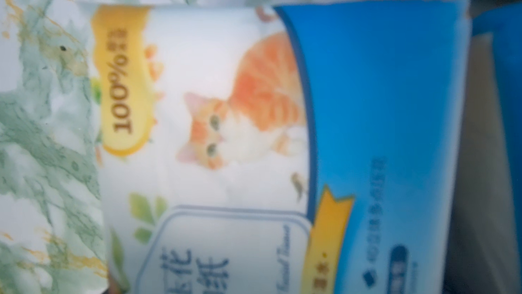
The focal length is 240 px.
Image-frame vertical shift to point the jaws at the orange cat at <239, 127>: up
